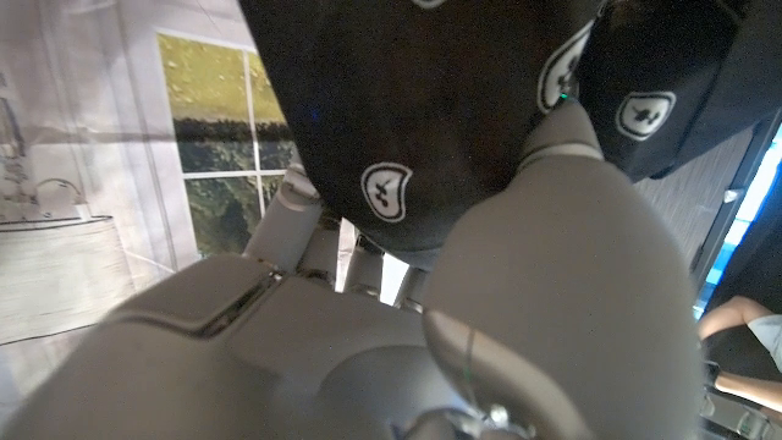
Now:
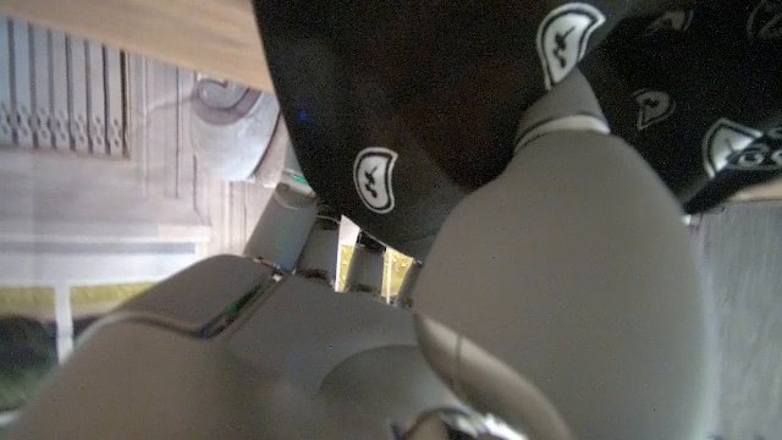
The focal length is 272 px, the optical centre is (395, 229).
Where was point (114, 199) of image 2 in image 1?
out of view
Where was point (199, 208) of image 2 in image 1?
out of view
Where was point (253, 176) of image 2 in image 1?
out of view
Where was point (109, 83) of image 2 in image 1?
out of view
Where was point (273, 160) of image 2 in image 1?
out of view
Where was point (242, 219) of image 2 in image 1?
out of view
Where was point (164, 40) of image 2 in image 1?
out of view
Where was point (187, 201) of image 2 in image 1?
out of view
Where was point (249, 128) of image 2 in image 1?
out of view
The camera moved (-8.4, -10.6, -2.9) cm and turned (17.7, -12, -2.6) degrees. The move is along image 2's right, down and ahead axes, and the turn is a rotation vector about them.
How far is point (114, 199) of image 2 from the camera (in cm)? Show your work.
Same point in image 1: out of view, so can't triangulate
Estimated depth: about 28.6 cm
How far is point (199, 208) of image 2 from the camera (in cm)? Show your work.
Same point in image 1: out of view, so can't triangulate
Estimated depth: about 31.7 cm
